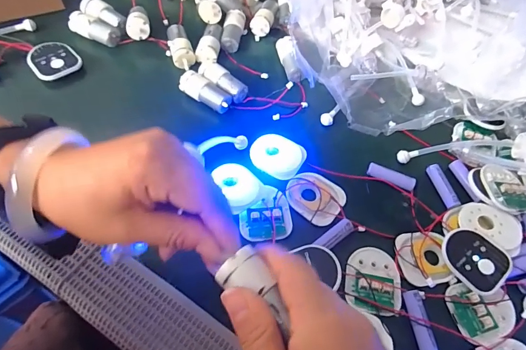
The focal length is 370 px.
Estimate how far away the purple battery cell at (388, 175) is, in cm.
39.2
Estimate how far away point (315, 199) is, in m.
0.369
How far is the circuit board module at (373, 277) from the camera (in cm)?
32.6
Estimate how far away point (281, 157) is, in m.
0.391
